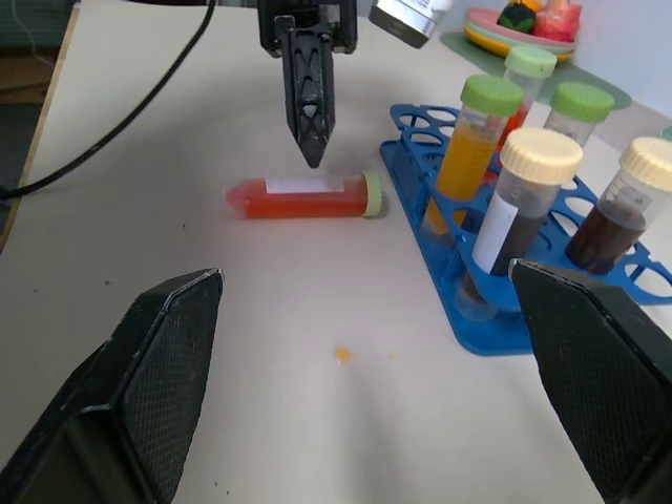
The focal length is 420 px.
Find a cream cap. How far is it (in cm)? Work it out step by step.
Position in the image: (538, 154)
Endpoints: (505, 144), (578, 168)
Apparent size = √((578 − 505)² + (168 − 144)²) = 77 px
Real size ≈ 3.2 cm
Distance from the camera = focal length × real size / apparent size = 420 × 3.2 / 77 = 17.5 cm
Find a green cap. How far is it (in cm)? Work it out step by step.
Position in the image: (582, 102)
Endpoints: (555, 93), (609, 111)
Apparent size = √((609 − 555)² + (111 − 93)²) = 57 px
Real size ≈ 3.2 cm
Distance from the camera = focal length × real size / apparent size = 420 × 3.2 / 57 = 23.6 cm
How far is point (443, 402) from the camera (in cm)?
21.5
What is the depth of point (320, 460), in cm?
18.6
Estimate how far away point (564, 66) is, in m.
0.712
